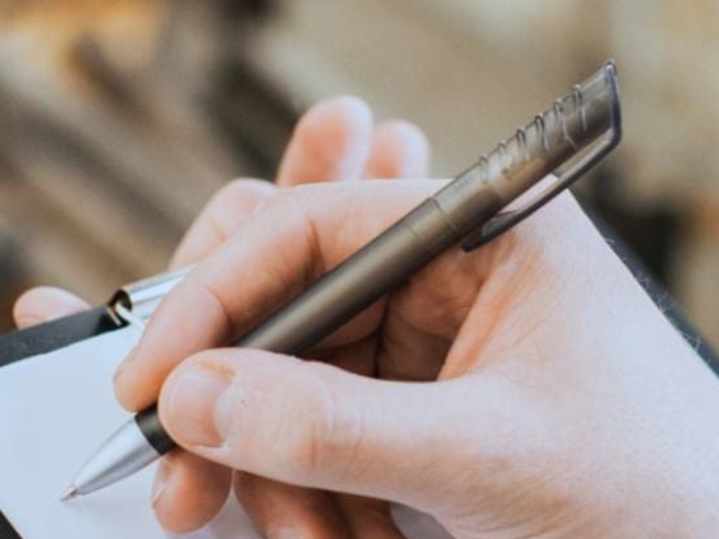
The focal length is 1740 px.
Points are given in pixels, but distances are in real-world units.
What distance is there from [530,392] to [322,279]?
120 millimetres

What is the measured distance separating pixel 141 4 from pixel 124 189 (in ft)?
7.83

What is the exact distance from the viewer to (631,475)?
76cm

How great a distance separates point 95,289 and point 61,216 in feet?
0.74

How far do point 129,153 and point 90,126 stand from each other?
11cm

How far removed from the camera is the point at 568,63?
4.96 meters

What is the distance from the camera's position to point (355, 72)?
5.02 metres

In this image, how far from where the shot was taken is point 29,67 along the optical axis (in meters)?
2.83

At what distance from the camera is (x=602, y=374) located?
30.4 inches

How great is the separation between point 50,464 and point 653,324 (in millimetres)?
295

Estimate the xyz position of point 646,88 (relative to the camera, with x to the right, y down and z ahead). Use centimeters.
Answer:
(75, -48, 465)

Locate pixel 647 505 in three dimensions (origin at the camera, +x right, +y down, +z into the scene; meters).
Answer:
(0.12, 0.10, 0.76)

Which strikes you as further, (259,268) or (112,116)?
(112,116)

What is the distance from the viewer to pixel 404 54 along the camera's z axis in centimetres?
514

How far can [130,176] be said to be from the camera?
2.39m

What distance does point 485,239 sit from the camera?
2.65ft

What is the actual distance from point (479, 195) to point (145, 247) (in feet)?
4.81

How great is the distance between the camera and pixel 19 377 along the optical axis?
2.88 feet

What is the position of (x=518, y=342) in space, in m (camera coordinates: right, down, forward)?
(0.07, 0.03, 0.78)

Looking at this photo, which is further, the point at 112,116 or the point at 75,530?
the point at 112,116
